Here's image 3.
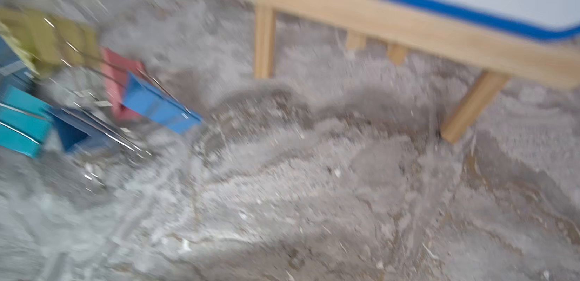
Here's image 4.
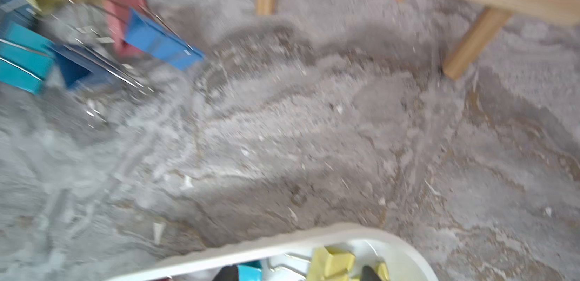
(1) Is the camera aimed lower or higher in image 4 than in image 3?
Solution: lower
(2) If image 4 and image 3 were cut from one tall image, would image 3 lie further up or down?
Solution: up
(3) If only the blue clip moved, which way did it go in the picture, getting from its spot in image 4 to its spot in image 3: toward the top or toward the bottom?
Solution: toward the bottom
